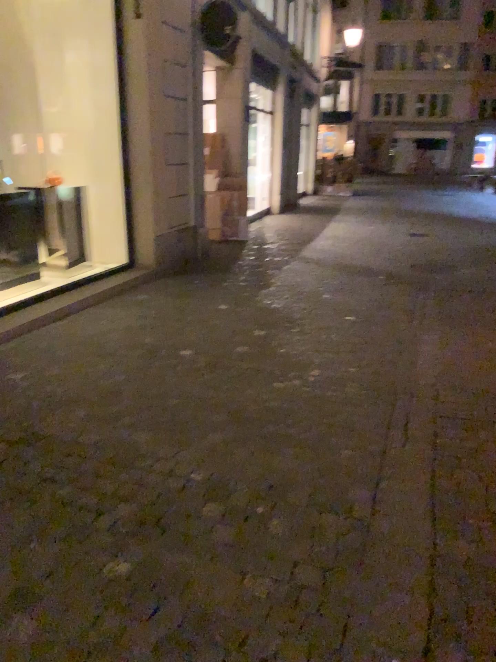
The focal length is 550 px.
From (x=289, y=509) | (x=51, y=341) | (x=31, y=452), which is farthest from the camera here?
(x=51, y=341)

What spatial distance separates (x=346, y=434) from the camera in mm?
2904

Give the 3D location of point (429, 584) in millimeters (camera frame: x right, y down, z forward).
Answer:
(627, 898, 1889)

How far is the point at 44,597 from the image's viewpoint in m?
1.77

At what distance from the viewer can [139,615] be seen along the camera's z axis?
1722 mm

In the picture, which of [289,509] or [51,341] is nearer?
[289,509]

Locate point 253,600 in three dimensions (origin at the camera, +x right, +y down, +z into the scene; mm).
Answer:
(20, 908, 1803)

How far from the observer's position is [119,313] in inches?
188

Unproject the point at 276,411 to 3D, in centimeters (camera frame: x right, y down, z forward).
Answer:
(17, 50, 313)

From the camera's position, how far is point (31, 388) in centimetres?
327

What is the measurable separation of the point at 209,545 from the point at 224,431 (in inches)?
34.5

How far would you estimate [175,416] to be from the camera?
3.02 meters

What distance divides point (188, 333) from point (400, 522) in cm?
249

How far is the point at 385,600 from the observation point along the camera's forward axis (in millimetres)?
1825

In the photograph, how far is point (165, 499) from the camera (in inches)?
90.4

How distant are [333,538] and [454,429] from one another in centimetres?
120

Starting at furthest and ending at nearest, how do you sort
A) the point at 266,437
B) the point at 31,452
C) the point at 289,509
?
the point at 266,437 > the point at 31,452 > the point at 289,509

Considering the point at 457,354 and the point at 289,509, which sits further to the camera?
the point at 457,354

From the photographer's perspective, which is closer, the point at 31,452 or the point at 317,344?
the point at 31,452

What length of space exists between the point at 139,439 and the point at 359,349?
2.01m

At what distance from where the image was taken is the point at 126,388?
3.34 metres

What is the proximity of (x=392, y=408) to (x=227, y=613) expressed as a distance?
1.79 m

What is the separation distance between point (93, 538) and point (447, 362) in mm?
2866
